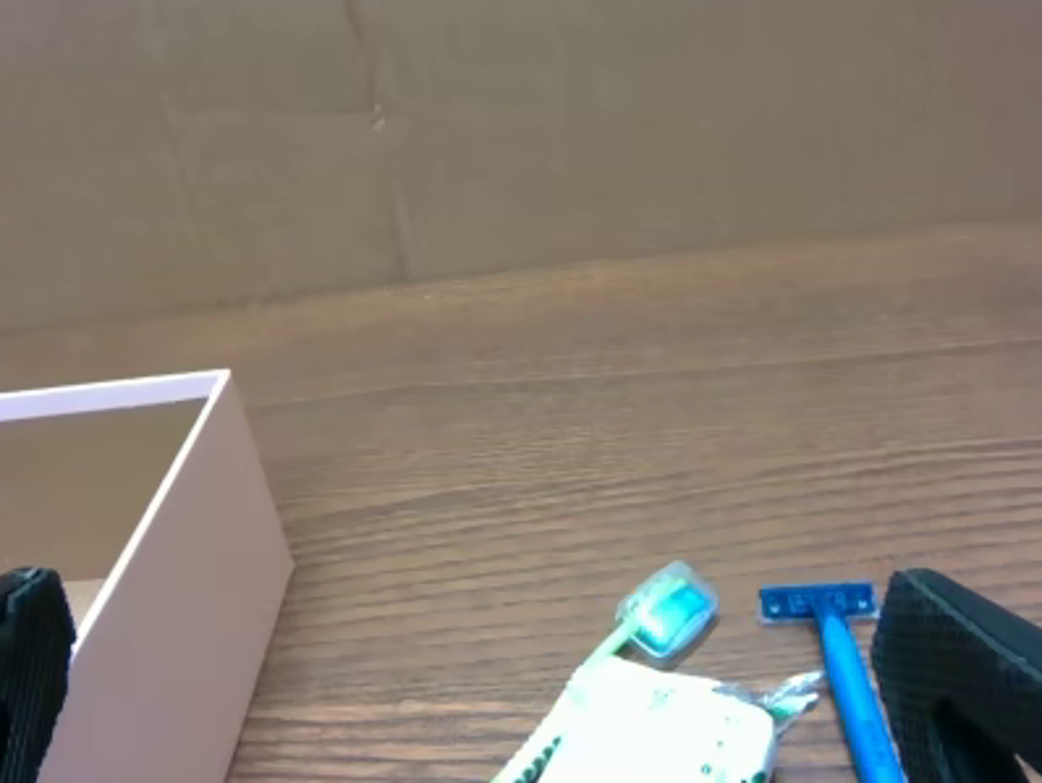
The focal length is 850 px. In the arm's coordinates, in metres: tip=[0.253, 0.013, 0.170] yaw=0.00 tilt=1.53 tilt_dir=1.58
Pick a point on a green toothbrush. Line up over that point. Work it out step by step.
Green toothbrush: at (668, 608)
Spot straight below the gripper: below the picture
Gap right in the picture ≈ 0.049 m
Gap up in the picture ≈ 0.160 m
Picture right, in the arm's axes = (cos(yaw), sin(yaw)) = (cos(0.00), sin(0.00)) = (1.000, 0.000)
Picture up, in the arm's axes = (-sin(yaw), cos(yaw)) = (0.000, 1.000)
Move = gap right × picture right + gap up × picture up = 0.049 × (1.000, 0.000) + 0.160 × (0.000, 1.000) = (0.049, 0.160) m
Target = tip + move = (0.253, 0.013) + (0.049, 0.160) = (0.302, 0.173) m
Length of the move = √(0.049² + 0.160²) = 0.167 m
Already lined up (within 0.02 m)? 0.167 ≥ 0.02, so no
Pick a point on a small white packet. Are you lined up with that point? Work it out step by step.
Small white packet: at (666, 737)
Spot straight below the gripper: below the picture
Gap right in the picture ≈ 0.036 m
Gap up in the picture ≈ 0.099 m
Picture right, in the arm's axes = (cos(yaw), sin(yaw)) = (cos(0.00), sin(0.00)) = (1.000, 0.000)
Picture up, in the arm's axes = (-sin(yaw), cos(yaw)) = (0.000, 1.000)
Move = gap right × picture right + gap up × picture up = 0.036 × (1.000, 0.000) + 0.099 × (0.000, 1.000) = (0.036, 0.099) m
Target = tip + move = (0.253, 0.013) + (0.036, 0.099) = (0.289, 0.112) m
Length of the move = √(0.036² + 0.099²) = 0.105 m
Lined up (within 0.02 m)? 0.105 ≥ 0.02, so no
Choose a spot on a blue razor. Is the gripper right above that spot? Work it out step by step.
Blue razor: at (841, 658)
Spot straight below the gripper: below the picture
Gap right in the picture ≈ 0.101 m
Gap up in the picture ≈ 0.131 m
Picture right, in the arm's axes = (cos(yaw), sin(yaw)) = (cos(0.00), sin(0.00)) = (1.000, 0.000)
Picture up, in the arm's axes = (-sin(yaw), cos(yaw)) = (0.000, 1.000)
Move = gap right × picture right + gap up × picture up = 0.101 × (1.000, 0.000) + 0.131 × (0.000, 1.000) = (0.101, 0.131) m
Target = tip + move = (0.253, 0.013) + (0.101, 0.131) = (0.354, 0.144) m
Length of the move = √(0.101² + 0.131²) = 0.165 m
Lined up (within 0.02 m)? 0.165 ≥ 0.02, so no
